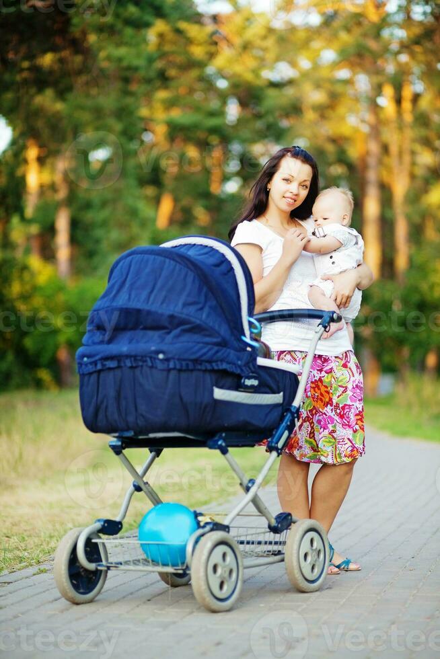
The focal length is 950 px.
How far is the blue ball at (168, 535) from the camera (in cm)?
405.9
